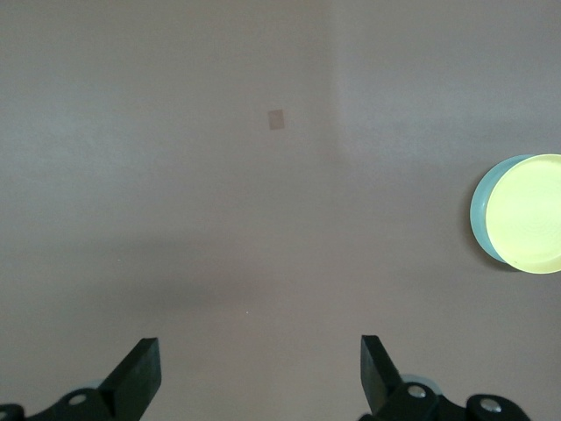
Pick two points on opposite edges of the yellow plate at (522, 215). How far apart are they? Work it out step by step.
Physical span ≈ 17.5 cm
Edges: (523, 160), (523, 270)
Apparent span = 270 - 160 = 110 px
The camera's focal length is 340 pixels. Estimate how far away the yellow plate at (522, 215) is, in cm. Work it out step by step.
Depth = focal length · physical span / apparent span = 340 · 17.5 / 110 = 54.1 cm
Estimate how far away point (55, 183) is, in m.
0.543
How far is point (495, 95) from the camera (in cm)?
53.2
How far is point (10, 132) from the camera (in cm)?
53.5
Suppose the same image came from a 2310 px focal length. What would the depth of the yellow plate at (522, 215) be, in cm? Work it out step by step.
Depth = focal length · physical span / apparent span = 2310 · 17.5 / 110 = 367.5 cm
